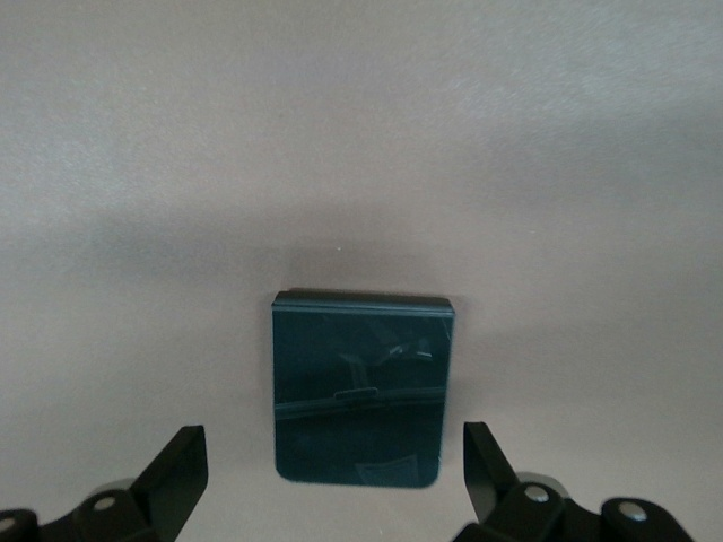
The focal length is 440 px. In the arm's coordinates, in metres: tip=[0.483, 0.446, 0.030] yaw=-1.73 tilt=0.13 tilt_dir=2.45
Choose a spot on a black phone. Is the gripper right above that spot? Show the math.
Black phone: at (362, 390)
Spot straight below the gripper: (339, 410)
Error right in the picture ≈ 0.009 m
Error up in the picture ≈ 0.008 m
Picture right, in the arm's axes = (cos(yaw), sin(yaw)) = (cos(-1.73), sin(-1.73)) = (-0.159, -0.987)
Picture up, in the arm's axes = (-sin(yaw), cos(yaw)) = (0.987, -0.159)
Move = error right × picture right + error up × picture up = 0.009 × (-0.159, -0.987) + 0.008 × (0.987, -0.159) = (0.006, -0.010) m
New position = tip + move = (0.483, 0.446) + (0.006, -0.010) = (0.489, 0.436) m
Distance to move = √(0.006² + (-0.010)²) = 0.012 m
Lined up (within 0.02 m)? 0.012 < 0.02, so yes
